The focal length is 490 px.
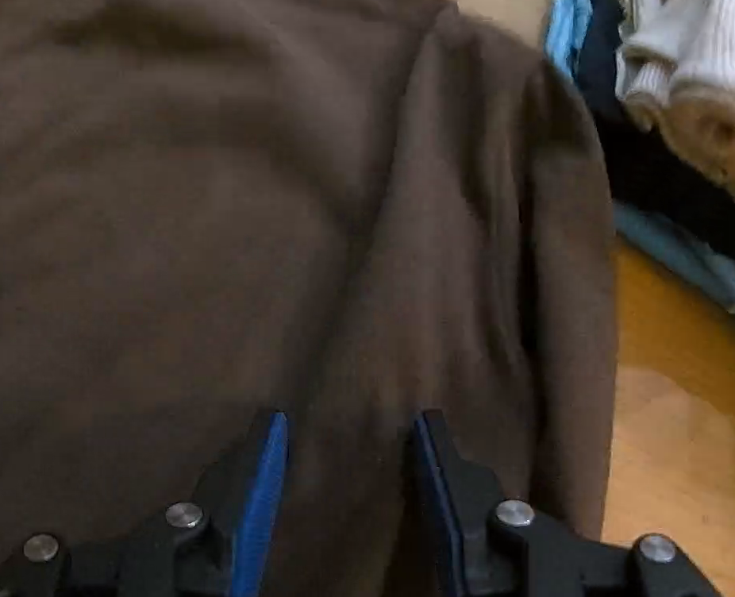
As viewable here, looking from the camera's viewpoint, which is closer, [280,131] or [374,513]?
[374,513]

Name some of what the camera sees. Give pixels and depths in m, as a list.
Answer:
- large dark brown knitted garment (125,211): 0.137 m
- pale wooden table (712,481): 0.164 m

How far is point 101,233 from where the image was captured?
0.133m

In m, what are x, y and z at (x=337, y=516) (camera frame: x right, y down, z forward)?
(-0.007, 0.054, 0.113)

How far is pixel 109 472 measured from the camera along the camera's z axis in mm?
106

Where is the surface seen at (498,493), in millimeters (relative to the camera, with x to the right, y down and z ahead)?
(26, 37, 87)

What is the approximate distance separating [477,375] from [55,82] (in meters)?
0.189

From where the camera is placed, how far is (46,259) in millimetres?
124

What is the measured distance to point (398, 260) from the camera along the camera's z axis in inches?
5.52

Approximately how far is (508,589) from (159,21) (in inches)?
8.59

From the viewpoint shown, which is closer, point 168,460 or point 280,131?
point 168,460

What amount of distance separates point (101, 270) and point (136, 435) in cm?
5.0

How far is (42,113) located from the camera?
0.143m

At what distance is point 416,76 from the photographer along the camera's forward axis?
0.177m

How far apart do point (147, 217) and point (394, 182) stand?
7.9 centimetres

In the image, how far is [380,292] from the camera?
13.5cm

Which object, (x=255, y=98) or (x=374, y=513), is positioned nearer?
(x=374, y=513)

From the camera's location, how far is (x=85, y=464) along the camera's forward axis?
105 millimetres
